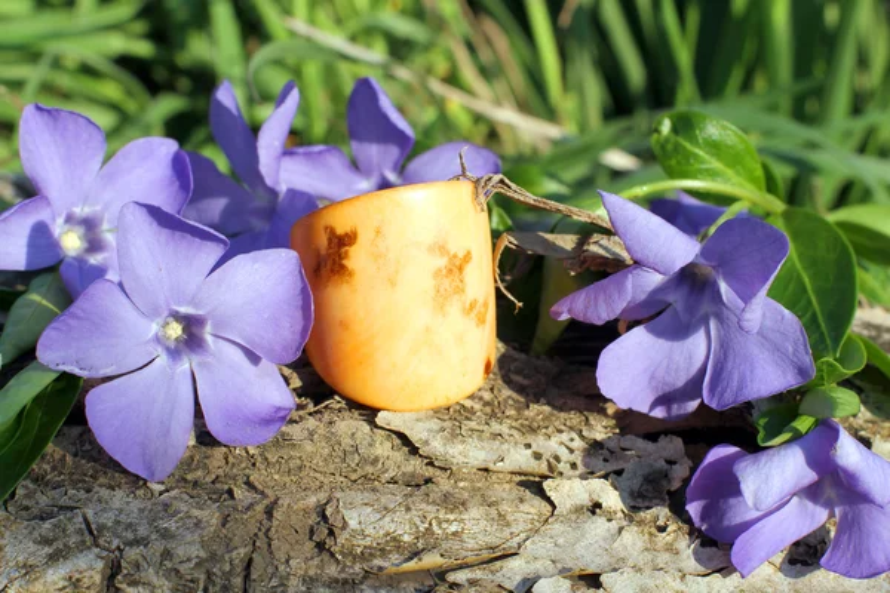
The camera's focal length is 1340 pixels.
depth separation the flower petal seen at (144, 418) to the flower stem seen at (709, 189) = 2.3cm
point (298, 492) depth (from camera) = 15.0cm
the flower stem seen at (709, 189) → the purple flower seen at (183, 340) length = 6.7cm
